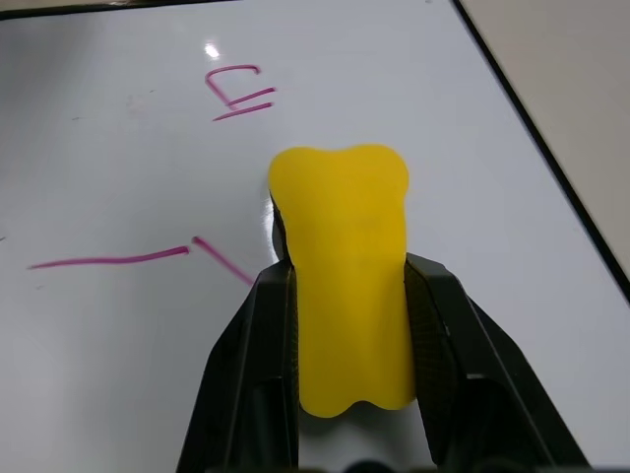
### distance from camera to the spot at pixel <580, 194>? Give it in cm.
Approx. 14.1 centimeters

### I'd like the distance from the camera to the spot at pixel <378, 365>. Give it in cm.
Approx. 8.6 centimeters

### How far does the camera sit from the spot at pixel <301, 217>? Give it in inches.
Approx. 3.8 inches

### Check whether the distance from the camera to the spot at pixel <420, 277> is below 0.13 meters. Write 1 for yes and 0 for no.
1

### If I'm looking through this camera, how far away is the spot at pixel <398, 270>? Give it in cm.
Approx. 9.4 centimeters

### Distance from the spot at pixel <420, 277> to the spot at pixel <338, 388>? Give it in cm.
Approx. 3.0 centimeters

